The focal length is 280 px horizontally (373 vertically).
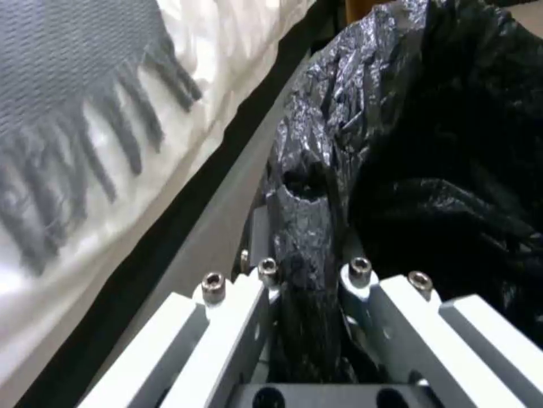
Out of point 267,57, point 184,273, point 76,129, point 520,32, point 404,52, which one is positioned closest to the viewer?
point 404,52

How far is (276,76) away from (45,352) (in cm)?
71.0

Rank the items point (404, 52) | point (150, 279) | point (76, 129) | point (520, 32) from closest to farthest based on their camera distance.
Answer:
point (404, 52)
point (520, 32)
point (76, 129)
point (150, 279)

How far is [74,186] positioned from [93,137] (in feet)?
0.162

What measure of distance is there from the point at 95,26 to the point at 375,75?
14.33 inches

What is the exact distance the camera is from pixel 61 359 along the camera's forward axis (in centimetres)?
32.7

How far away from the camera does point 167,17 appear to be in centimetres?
43.0

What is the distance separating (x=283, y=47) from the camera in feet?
2.778

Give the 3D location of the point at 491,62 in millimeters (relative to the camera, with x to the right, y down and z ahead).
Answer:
(121, -57, 149)

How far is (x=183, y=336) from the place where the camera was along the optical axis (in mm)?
81

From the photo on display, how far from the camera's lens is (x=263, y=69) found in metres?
0.667

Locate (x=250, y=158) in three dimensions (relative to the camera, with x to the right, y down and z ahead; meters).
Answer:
(-0.050, -0.081, 0.681)

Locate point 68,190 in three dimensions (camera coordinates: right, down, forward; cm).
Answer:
(-21.9, -1.0, 29.6)

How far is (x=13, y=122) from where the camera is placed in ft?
0.870

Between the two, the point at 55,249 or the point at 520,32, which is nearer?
the point at 520,32

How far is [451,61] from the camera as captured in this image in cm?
14.9

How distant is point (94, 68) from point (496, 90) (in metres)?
0.392

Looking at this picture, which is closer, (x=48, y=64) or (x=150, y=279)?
(x=48, y=64)

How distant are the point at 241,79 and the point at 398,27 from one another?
51.6cm

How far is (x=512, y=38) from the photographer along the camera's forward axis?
0.470 ft

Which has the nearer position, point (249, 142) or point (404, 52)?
point (404, 52)

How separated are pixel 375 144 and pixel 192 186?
43.9cm

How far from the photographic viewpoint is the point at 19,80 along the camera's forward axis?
0.273m
